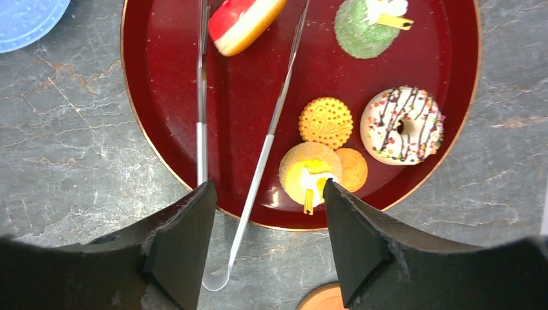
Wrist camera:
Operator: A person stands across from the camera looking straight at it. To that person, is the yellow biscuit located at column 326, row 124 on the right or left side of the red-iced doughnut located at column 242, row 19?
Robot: left
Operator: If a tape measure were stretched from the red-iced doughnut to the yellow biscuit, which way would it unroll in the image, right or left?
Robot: right
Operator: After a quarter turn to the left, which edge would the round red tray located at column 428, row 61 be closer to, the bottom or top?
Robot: top
